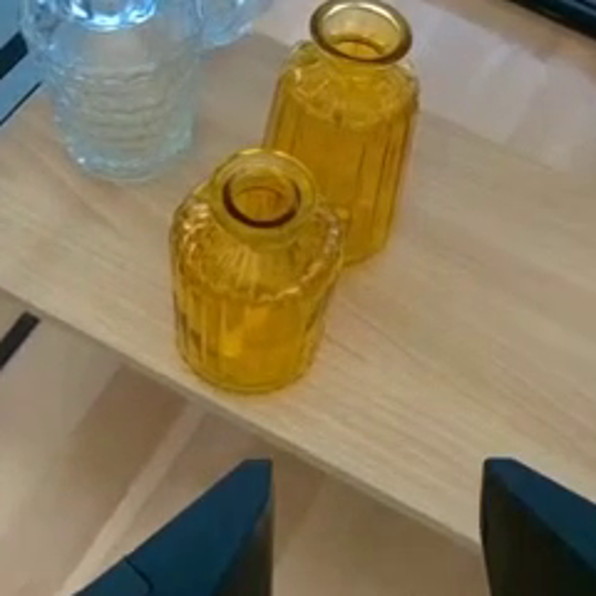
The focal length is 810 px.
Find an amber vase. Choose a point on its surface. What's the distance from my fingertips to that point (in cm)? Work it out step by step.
Where the fingertips would meet: at (374, 493), depth ≈ 11.0 cm
Amber vase: at (346, 105), depth ≈ 29.1 cm
Forward = object depth - fingertip depth = 29.1 - 11.0 = 18.1 cm
Right of the fingertips ≈ 0.7 cm
Down from the fingertips ≈ -10.8 cm
Total distance = sqrt(forward^2 + right^2 + down^2) = sqrt(18.1^2 + 0.7^2 + (-10.8)^2) = 21.1 cm
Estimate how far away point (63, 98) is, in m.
0.328
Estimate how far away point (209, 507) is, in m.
0.087
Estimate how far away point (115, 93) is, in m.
0.319
